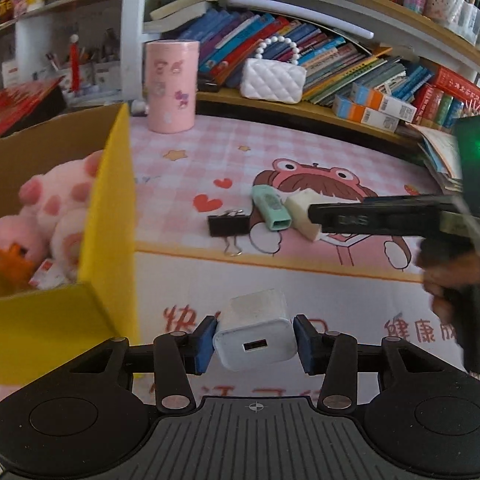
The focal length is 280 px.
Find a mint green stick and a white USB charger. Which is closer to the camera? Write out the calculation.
Mint green stick: at (271, 207), depth ≈ 30.0 cm
White USB charger: at (257, 324), depth ≈ 12.2 cm
Comparison: 12.2 < 30.0
Answer: white USB charger
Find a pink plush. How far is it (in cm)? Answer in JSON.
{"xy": [46, 214], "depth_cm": 16.6}
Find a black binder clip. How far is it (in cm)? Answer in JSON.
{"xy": [228, 225], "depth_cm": 28.3}
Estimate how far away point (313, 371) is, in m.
0.098
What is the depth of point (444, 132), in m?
0.579
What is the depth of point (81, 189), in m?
0.176
